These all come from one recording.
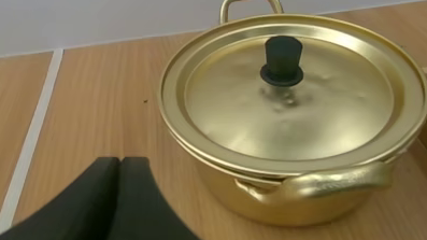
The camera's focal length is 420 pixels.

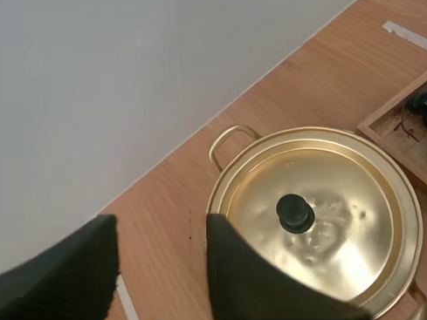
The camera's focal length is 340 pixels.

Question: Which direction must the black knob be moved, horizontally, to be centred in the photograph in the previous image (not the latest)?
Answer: left

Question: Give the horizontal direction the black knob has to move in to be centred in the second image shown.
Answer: left

